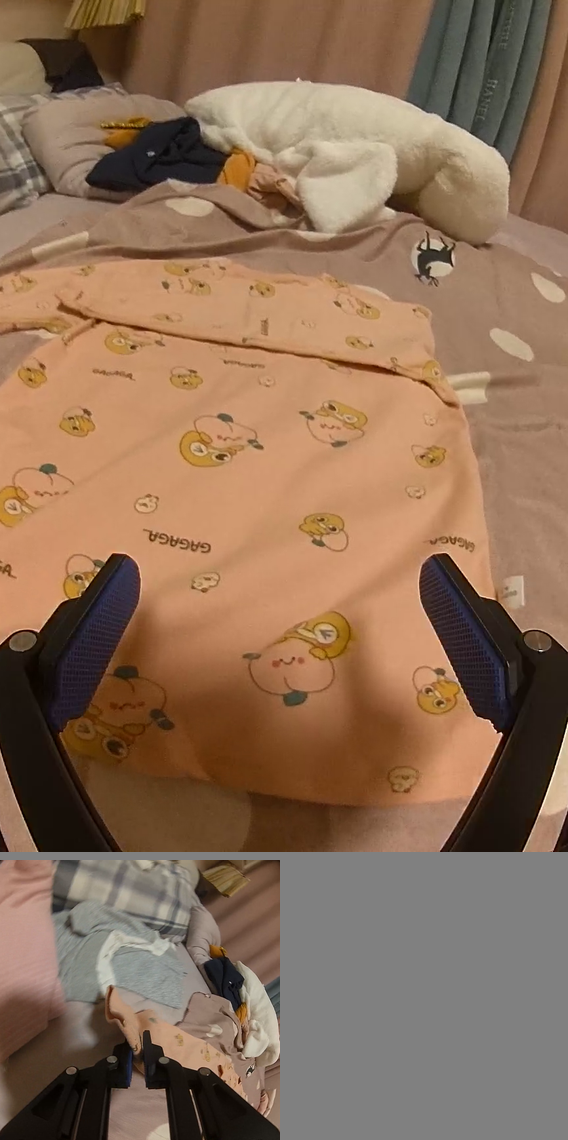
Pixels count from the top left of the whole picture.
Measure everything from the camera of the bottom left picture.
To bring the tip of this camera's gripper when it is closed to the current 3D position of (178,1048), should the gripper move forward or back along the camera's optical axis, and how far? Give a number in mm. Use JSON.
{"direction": "forward", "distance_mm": 72}

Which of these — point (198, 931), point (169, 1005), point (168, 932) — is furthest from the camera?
point (198, 931)

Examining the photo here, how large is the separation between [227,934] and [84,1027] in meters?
1.36

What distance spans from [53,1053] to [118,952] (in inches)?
6.44

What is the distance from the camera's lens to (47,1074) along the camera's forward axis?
78 mm

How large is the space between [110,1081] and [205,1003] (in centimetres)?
36.0

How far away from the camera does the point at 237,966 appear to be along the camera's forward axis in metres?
0.53

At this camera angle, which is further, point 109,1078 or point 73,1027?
point 73,1027

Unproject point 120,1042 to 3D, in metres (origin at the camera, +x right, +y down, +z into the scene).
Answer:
(-0.022, 0.049, 0.144)

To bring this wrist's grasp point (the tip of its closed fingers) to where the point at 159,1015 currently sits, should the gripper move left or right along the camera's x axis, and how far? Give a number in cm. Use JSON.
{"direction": "right", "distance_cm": 3.2}

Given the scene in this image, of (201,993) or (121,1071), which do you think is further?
(201,993)

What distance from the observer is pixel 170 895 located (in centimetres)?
22.4

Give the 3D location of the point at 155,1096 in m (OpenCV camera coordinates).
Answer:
(0.019, 0.120, 0.132)

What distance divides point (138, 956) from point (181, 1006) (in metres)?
0.14

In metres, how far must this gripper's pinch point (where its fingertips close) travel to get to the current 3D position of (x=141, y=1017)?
0.04

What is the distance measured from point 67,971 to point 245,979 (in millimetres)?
689

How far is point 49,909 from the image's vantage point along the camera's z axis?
0.10 m

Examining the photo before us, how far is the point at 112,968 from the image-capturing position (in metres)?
0.18

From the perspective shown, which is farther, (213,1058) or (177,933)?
(177,933)

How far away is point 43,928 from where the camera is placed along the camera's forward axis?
91 mm

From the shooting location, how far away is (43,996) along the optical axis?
0.292 ft

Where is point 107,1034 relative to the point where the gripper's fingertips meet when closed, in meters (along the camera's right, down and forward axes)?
(-0.035, 0.001, 0.009)

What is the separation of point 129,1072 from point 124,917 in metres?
0.21

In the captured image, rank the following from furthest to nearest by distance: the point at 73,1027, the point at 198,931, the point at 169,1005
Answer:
the point at 198,931
the point at 169,1005
the point at 73,1027

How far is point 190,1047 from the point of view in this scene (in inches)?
8.77

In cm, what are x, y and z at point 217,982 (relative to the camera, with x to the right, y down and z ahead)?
(31.7, -7.3, 46.9)

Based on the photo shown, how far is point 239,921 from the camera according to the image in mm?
792
